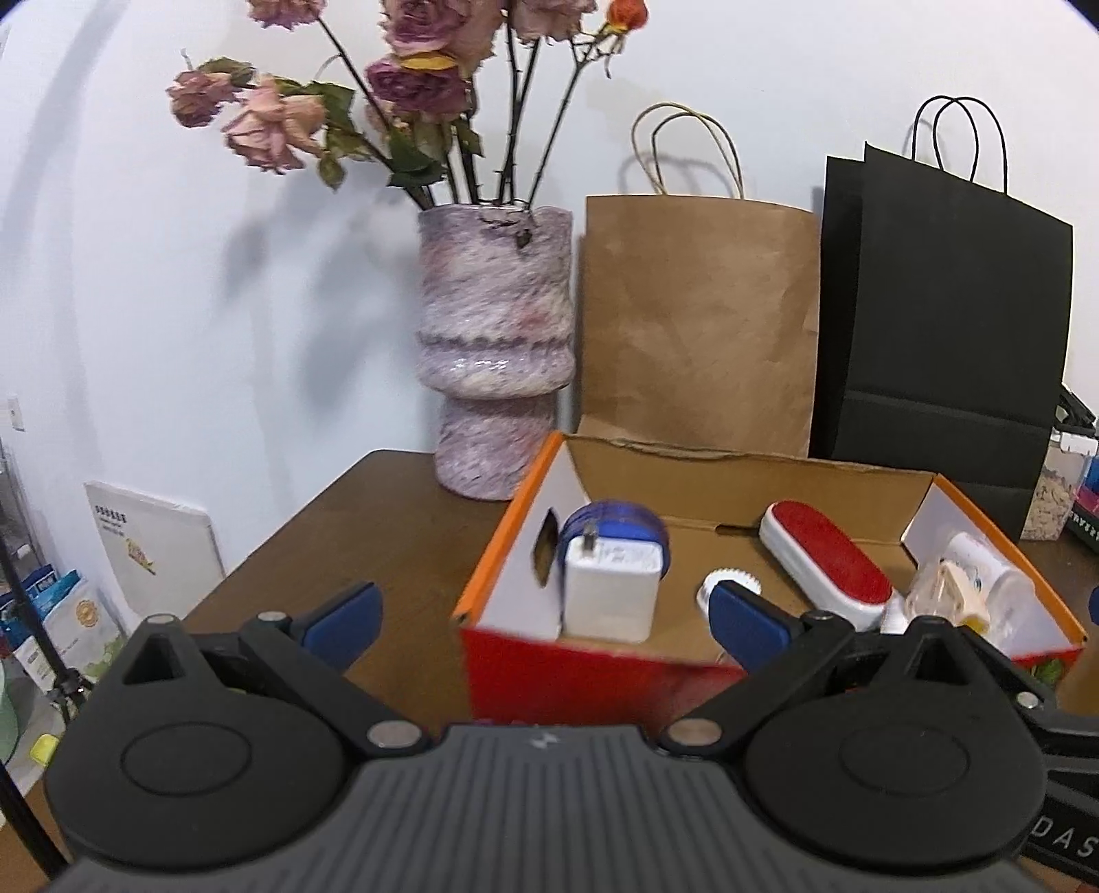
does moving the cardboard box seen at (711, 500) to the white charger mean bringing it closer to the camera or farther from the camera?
closer
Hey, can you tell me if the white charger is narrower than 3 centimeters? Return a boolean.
false
